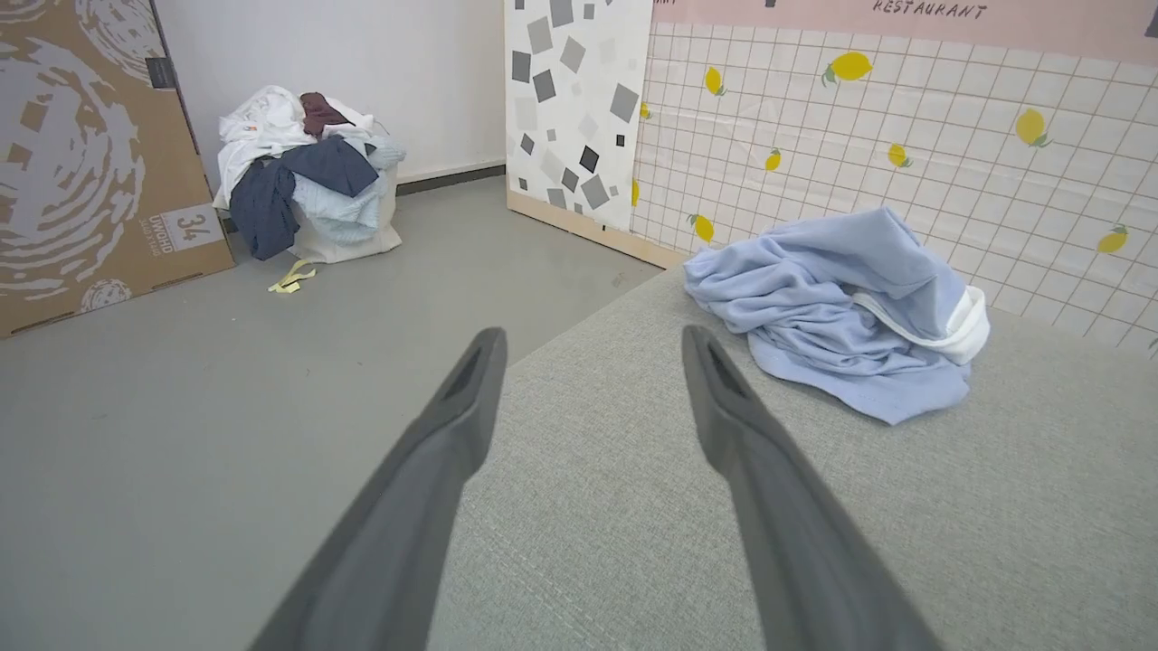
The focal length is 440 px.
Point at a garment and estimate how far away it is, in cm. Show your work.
Pixel: (798, 286)
Edges: (765, 233), (953, 404)
Span in the image = sqrt((953 - 765)**2 + (404 - 233)**2) = 254 px
Actual span ~ 17.4 cm
Depth = focal length * actual span / span in the image = 440 * 17.4 / 254 = 30.1 cm
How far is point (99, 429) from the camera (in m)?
0.746
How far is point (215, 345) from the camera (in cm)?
95.9
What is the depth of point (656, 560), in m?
0.218
